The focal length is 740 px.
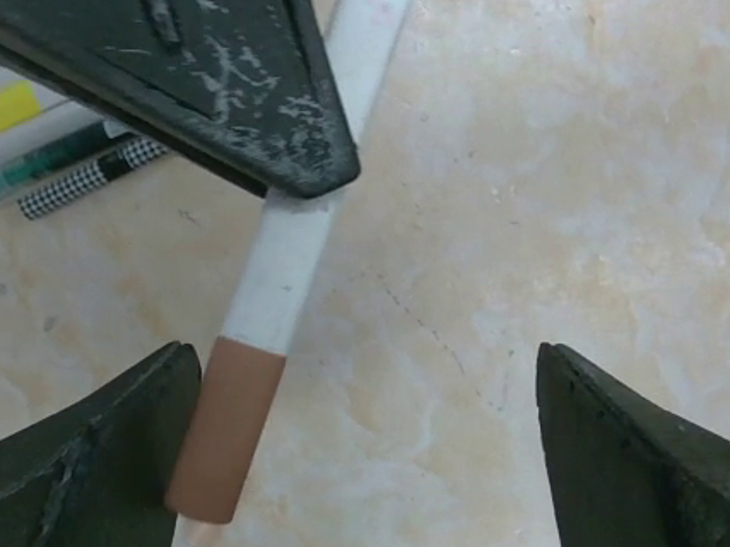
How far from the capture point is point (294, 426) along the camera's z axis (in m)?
0.28

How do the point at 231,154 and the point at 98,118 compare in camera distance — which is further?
the point at 98,118

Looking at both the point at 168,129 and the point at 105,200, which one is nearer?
the point at 168,129

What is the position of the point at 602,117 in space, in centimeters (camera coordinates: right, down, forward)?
(8.9, -5.9, 27.6)

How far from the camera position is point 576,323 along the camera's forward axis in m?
0.28

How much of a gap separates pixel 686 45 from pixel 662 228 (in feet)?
0.23

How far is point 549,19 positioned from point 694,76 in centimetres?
5.8

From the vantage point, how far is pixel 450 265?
279mm

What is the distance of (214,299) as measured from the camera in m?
0.28

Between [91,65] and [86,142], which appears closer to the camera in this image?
[91,65]

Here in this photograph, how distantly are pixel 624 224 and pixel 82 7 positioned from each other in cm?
22.3

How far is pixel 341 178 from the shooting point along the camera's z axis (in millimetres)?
125

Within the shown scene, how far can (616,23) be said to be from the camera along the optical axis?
0.28 m

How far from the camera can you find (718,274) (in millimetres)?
273

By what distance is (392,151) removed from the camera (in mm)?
280

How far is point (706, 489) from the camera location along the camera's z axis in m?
0.08

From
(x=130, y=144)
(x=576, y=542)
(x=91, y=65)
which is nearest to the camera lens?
(x=91, y=65)

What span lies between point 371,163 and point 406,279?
4.6cm

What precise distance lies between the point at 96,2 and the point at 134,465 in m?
0.07

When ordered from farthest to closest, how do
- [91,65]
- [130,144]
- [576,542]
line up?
[130,144] > [576,542] > [91,65]

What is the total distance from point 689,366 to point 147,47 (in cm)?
23.6

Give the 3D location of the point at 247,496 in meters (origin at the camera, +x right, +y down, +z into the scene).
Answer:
(-0.045, 0.085, 0.282)

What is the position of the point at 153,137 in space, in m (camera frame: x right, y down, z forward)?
(-0.035, -0.022, 0.121)
